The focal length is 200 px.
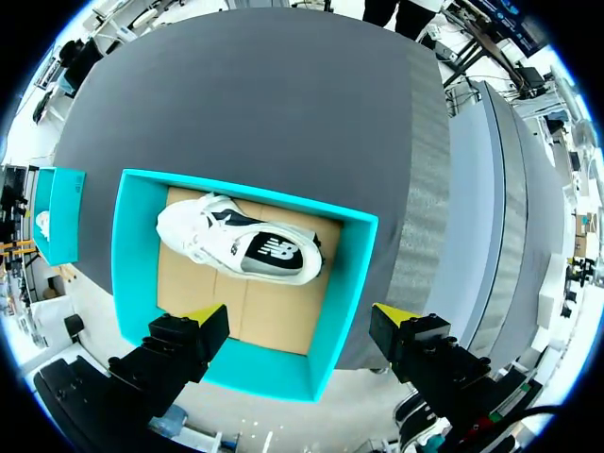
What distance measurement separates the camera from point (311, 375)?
28.6 centimetres

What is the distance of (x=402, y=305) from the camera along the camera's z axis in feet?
1.220

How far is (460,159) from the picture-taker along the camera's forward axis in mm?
597

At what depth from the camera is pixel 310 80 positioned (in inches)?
13.47

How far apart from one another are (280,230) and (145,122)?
0.463m

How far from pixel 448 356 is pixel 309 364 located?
0.354m

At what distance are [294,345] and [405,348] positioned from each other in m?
0.351

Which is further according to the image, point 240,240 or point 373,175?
point 373,175

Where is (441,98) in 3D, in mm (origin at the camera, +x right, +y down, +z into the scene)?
(387, -366, 353)

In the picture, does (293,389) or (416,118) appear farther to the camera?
(416,118)

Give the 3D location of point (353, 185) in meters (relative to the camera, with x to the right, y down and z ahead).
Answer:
(0.098, -0.085, 0.354)

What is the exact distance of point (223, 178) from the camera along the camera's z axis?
0.347 m

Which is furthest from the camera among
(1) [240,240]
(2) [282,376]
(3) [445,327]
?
(2) [282,376]

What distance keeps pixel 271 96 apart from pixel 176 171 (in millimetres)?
250

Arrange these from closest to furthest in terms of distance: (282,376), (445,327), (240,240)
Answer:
(445,327), (240,240), (282,376)

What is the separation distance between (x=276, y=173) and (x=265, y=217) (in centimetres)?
8.3

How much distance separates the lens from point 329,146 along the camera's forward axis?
350 mm

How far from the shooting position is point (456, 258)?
0.581 metres

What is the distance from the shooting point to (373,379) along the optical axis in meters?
1.157

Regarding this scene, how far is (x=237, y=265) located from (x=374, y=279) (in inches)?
10.37

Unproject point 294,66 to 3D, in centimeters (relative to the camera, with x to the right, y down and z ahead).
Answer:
(-1.3, -37.5, 33.9)

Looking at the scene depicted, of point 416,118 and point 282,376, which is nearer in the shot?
point 282,376

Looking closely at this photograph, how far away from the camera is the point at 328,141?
1.146 feet
